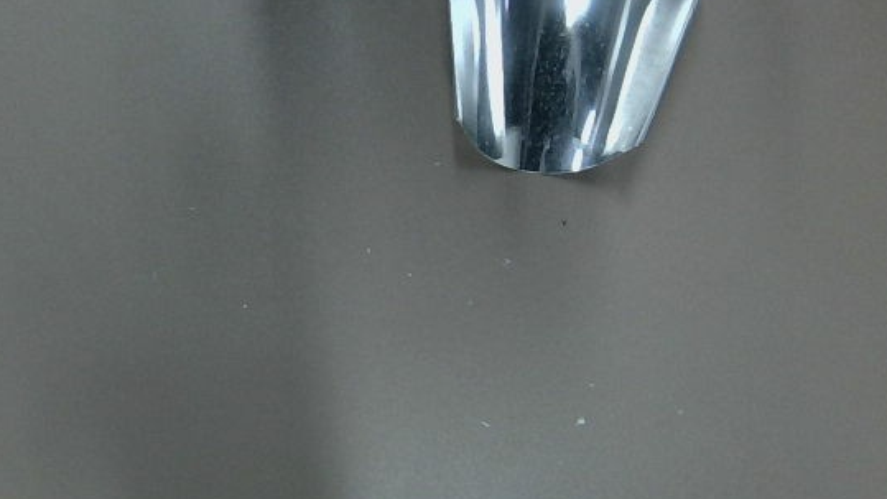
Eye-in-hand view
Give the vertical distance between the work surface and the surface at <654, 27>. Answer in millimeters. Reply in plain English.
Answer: Its height is 27 mm.
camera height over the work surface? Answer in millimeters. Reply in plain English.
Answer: It's 306 mm up.
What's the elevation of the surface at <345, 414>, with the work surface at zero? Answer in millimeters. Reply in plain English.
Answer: It's 0 mm up.
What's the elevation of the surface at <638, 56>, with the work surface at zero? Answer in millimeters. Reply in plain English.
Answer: It's 24 mm up.
